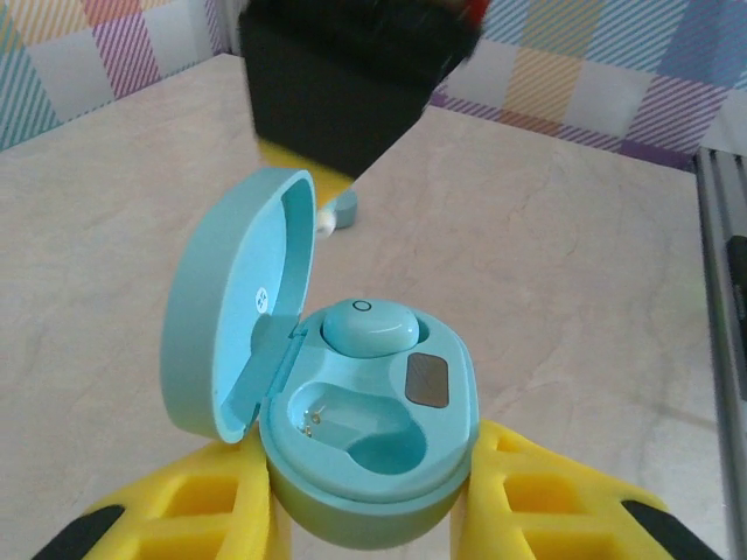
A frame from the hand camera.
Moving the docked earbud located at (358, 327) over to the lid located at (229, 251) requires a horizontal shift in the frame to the left.
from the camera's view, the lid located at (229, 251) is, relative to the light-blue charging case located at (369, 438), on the left.
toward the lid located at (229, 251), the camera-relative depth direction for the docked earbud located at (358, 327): closer
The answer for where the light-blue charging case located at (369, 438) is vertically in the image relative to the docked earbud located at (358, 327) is down.
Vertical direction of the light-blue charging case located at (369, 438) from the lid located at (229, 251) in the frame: down
